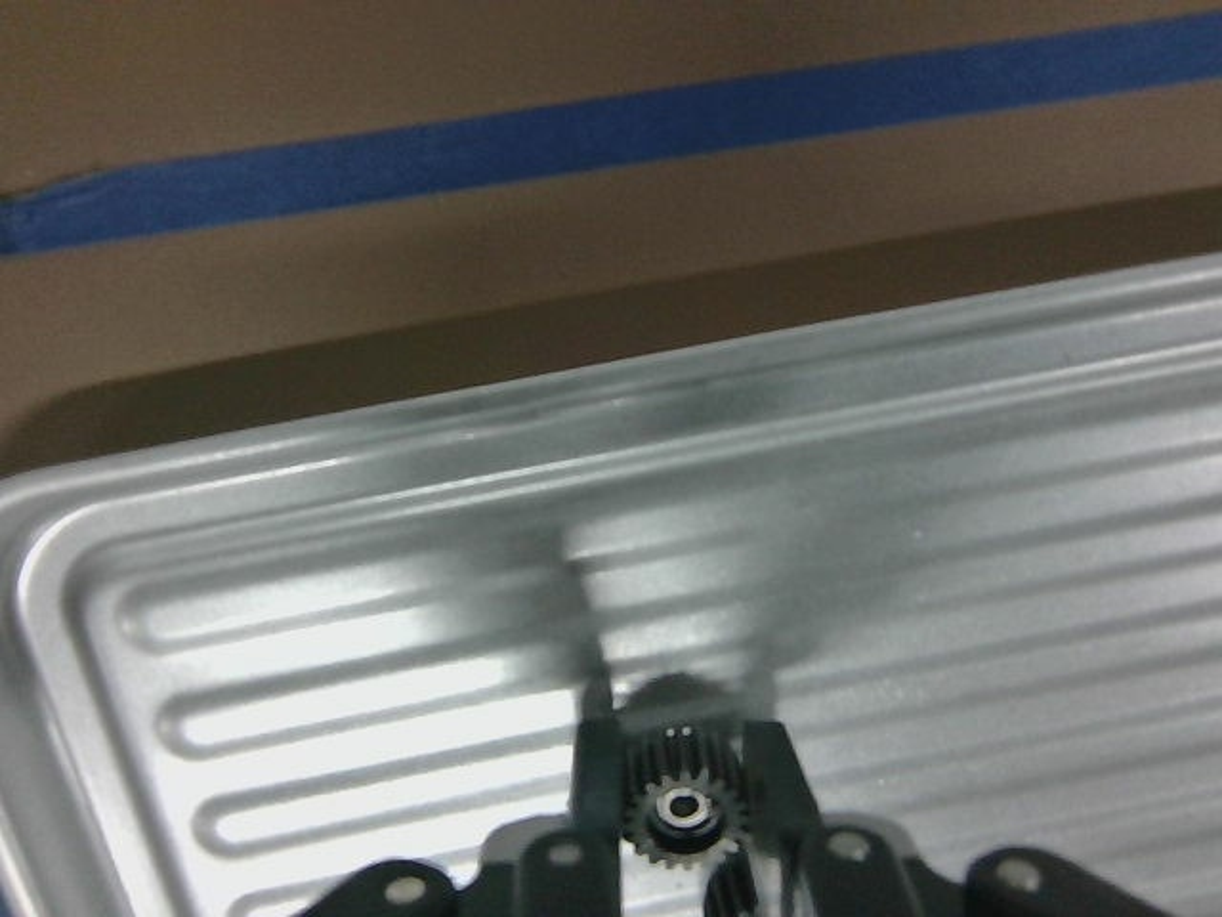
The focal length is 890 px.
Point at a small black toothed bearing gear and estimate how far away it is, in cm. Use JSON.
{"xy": [684, 807], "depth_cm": 14.2}
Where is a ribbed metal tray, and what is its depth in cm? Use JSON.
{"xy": [298, 648], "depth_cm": 15.0}
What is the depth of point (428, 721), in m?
0.156
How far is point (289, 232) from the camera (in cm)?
13.5
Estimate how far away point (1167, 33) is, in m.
0.138
